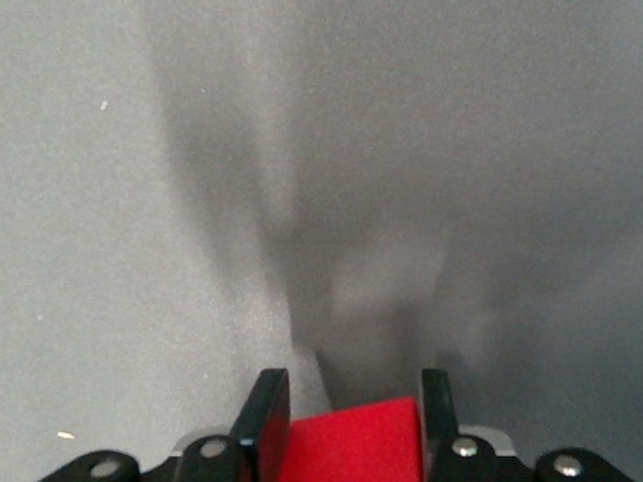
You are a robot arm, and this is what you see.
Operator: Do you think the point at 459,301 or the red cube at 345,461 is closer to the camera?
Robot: That's the red cube at 345,461.
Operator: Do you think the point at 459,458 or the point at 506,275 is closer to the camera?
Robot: That's the point at 459,458.
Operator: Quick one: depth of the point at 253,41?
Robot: It's roughly 15.0 centimeters from the lens.
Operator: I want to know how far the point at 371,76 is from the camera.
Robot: The point at 371,76 sits about 15.1 centimeters away.
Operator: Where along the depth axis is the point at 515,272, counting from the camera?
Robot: The point at 515,272 sits about 16.7 centimeters away.
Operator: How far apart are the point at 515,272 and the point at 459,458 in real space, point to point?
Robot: Best guess: 6.9 centimeters.
